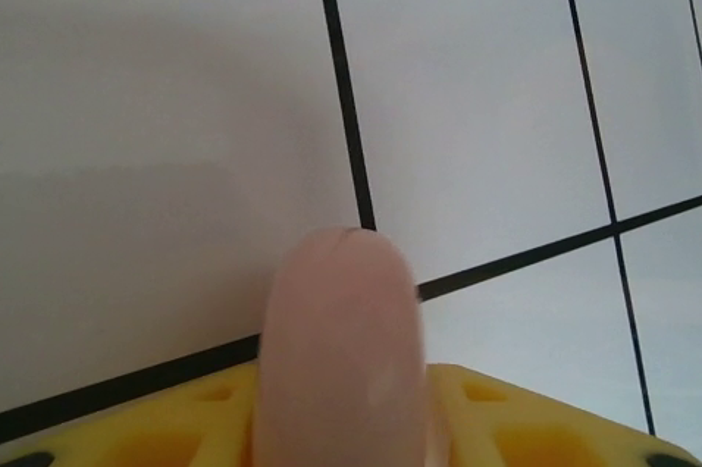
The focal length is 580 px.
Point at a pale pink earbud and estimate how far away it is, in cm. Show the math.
Position in the image: (342, 316)
Endpoints: (260, 378), (423, 378)
Apparent size = 423 − 260 = 163 px
Physical size ≈ 2.3 cm
Distance = focal length × physical size ÷ apparent size = 580 × 2.3 ÷ 163 = 8.2 cm
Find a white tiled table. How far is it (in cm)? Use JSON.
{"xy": [491, 43], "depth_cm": 15.5}
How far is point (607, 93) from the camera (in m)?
0.191
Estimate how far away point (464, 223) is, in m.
0.139
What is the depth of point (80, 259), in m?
0.086
